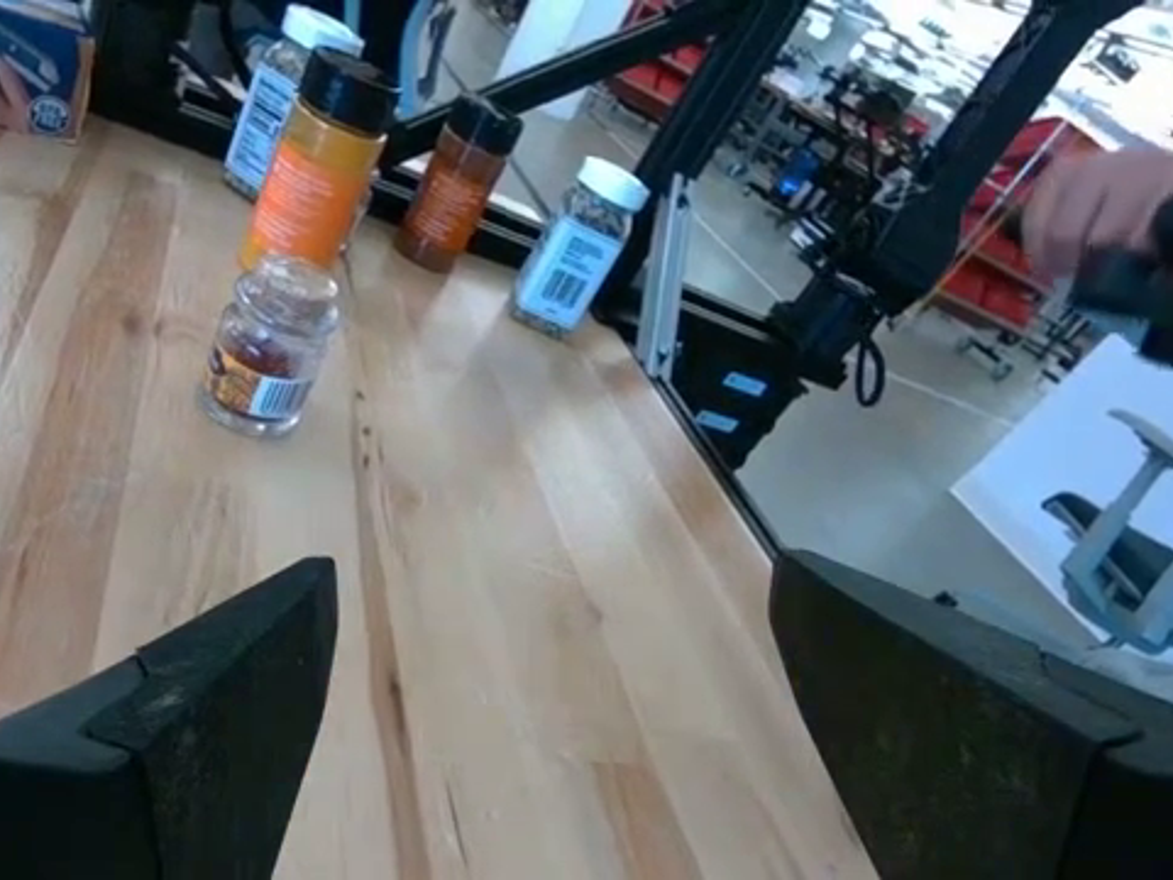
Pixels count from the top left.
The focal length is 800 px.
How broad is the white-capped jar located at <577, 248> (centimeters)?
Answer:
Maybe 4.5 cm.
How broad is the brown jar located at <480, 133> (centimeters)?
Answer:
Maybe 4.3 cm.
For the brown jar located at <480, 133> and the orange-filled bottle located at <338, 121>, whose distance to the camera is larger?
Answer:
I think the brown jar.
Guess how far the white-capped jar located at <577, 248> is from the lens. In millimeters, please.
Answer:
The depth is 485 mm.
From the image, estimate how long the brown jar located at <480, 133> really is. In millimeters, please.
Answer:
It's 105 mm long.
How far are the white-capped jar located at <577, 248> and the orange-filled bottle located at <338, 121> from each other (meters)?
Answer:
roughly 0.178 m
